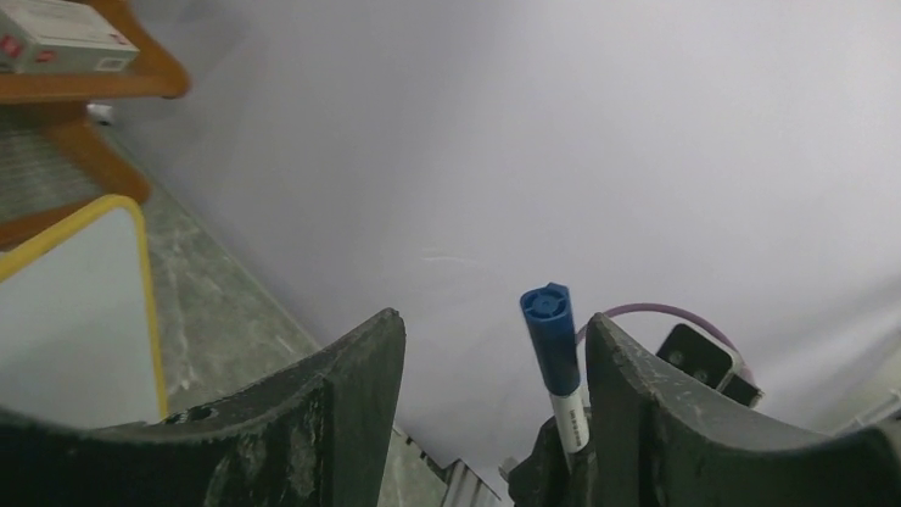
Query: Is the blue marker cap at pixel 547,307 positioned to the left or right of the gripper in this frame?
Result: right
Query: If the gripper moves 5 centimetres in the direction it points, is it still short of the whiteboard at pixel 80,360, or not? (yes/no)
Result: no
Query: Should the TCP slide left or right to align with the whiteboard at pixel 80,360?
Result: left
